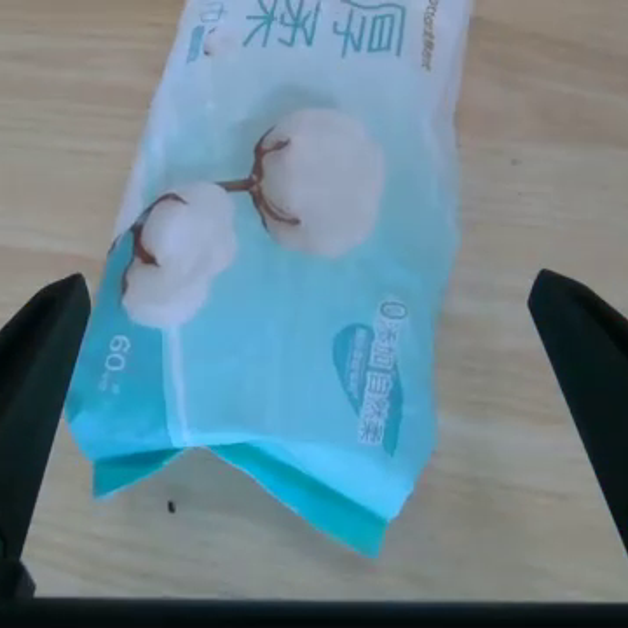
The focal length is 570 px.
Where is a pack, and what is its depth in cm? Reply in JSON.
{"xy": [274, 262], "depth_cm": 16.7}
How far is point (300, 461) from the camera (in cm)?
16.0
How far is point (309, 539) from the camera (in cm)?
20.2
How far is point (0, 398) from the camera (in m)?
0.087
